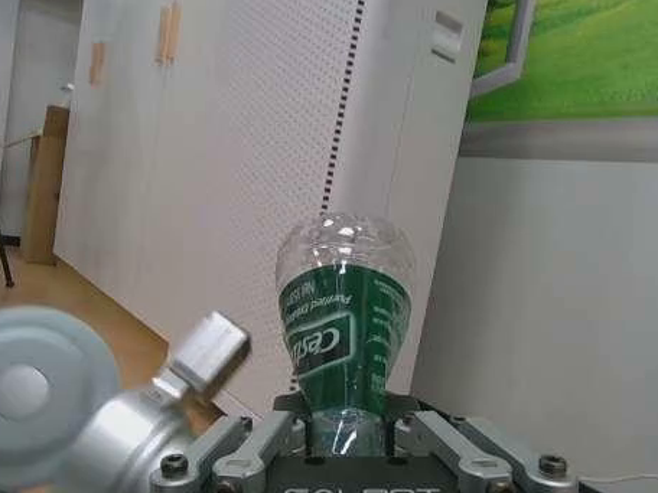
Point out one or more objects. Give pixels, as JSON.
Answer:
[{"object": "clear green-labelled bottle", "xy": [344, 314]}]

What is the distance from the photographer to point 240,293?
113.1 cm

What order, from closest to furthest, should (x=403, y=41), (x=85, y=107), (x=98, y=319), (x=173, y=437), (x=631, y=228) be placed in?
(x=173, y=437), (x=403, y=41), (x=631, y=228), (x=98, y=319), (x=85, y=107)

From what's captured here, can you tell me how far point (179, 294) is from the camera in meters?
1.36

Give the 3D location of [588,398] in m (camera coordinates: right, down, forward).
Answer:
(0.507, 0.299, 1.099)

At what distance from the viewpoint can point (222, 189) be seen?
1.23 metres

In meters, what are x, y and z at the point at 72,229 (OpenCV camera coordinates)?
(-1.120, -0.072, 2.437)

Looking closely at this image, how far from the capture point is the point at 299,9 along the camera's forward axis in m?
1.05

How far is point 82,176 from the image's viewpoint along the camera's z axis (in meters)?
2.37

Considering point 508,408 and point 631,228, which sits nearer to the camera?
point 631,228

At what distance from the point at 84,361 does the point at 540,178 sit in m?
1.15

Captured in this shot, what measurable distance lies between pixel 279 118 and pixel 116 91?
127.7 cm

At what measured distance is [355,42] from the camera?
0.93 m

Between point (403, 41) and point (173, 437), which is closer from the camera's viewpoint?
point (173, 437)

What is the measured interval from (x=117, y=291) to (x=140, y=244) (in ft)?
0.77

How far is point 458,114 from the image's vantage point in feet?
3.56

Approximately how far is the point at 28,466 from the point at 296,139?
832mm

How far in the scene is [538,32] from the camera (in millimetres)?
1283
